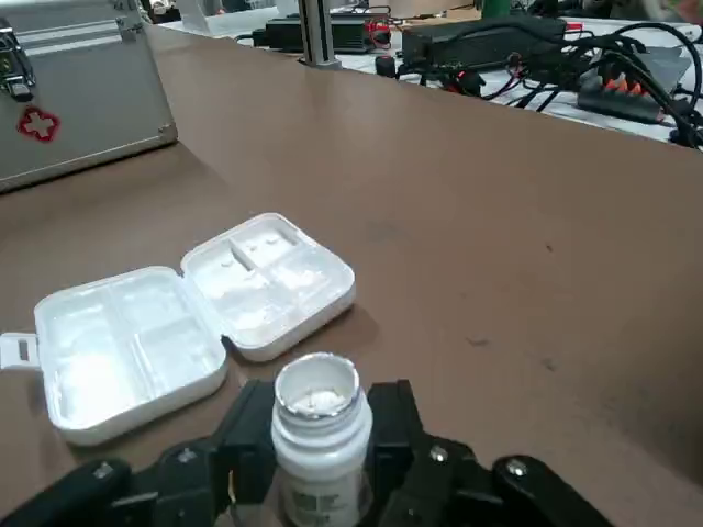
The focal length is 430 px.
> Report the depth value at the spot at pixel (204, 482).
3.6 in
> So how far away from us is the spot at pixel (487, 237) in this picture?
11.7 in
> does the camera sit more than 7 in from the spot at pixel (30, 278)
yes
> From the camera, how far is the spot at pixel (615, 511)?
6.0 in
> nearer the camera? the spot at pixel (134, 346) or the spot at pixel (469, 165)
the spot at pixel (134, 346)
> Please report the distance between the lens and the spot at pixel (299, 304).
8.9 in
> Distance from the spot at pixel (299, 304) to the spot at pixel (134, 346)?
3.4 in
